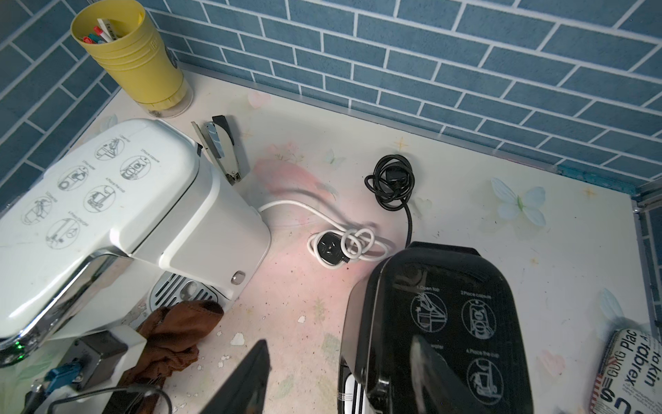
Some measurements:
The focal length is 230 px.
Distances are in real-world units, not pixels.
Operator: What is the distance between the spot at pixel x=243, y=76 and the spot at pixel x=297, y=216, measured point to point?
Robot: Just about 38.9 cm.
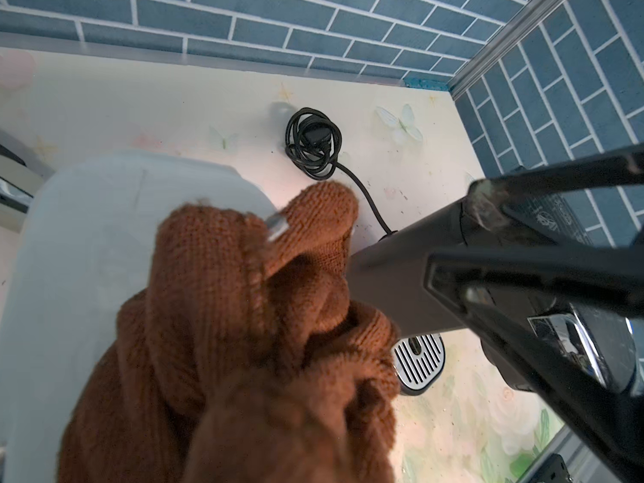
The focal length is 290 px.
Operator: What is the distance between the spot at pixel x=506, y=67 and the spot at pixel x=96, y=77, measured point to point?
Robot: Just about 76.5 cm.
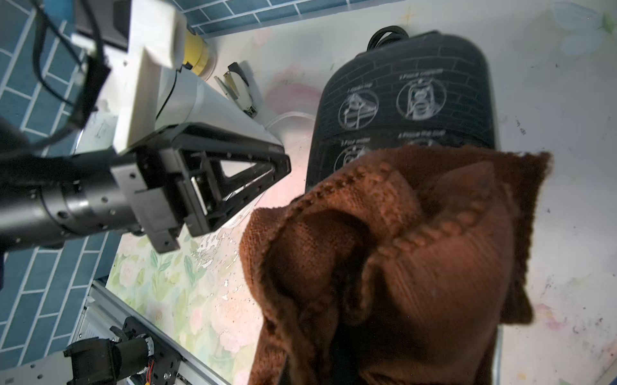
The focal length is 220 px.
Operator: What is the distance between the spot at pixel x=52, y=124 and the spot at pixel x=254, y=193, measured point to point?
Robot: Just about 65.9 cm.
